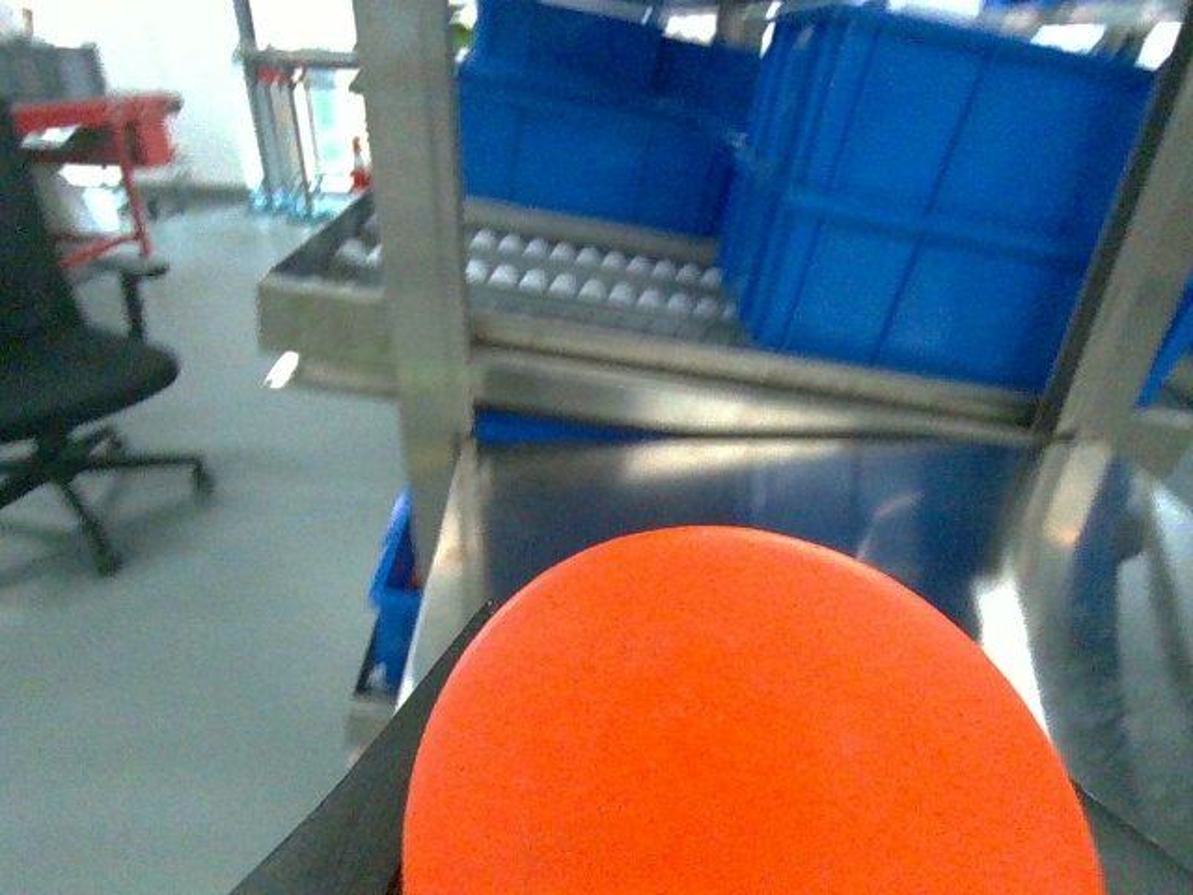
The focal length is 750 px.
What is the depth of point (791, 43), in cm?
76.8
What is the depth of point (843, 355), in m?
0.782
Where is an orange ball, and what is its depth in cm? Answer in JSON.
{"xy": [746, 729], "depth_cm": 6.2}
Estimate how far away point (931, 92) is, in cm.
65.9
